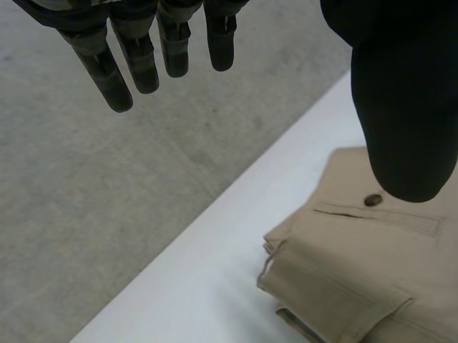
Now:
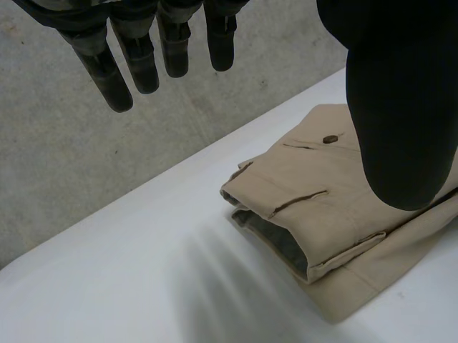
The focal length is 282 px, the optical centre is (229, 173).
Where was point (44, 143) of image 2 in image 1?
[43, 241]
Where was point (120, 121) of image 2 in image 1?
[120, 198]
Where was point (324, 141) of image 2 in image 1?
[366, 204]
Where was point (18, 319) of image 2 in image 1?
out of view
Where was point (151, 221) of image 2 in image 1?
[178, 314]
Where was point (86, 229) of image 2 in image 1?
[106, 328]
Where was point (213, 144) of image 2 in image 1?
[221, 197]
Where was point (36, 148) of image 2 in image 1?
[37, 249]
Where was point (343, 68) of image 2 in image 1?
[332, 87]
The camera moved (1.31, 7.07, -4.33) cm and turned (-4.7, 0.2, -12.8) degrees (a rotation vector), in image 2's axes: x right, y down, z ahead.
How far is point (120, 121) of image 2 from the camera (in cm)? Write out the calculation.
In image 1: (120, 198)
Lens distortion: small
Without the rotation = (120, 198) rotated by (4.7, -0.2, 12.8) degrees = (119, 150)
Shift in y = 150 - 121 = 29 px
Pixels from centre = 150 - 173 = -23 px
Depth = (focal length * move down - pixels from centre * move ahead) / shift = (282 * 7.07 - (-23) * (-4.33)) / 29 = (1993.74 - 99.59) / 29 = 1894.15 / 29 = 65.3 cm
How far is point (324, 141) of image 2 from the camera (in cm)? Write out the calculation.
In image 1: (366, 204)
Lens distortion: small
Without the rotation = (366, 204) rotated by (4.7, -0.2, 12.8) degrees = (356, 210)
Shift in y = 210 - 141 = 69 px
Pixels from centre = 210 - 173 = 37 px
Depth = (focal length * move down - pixels from centre * move ahead) / shift = (282 * 7.07 - 37 * (-4.33)) / 69 = (1993.74 - (-160.21)) / 69 = 2153.95 / 69 = 31.2 cm
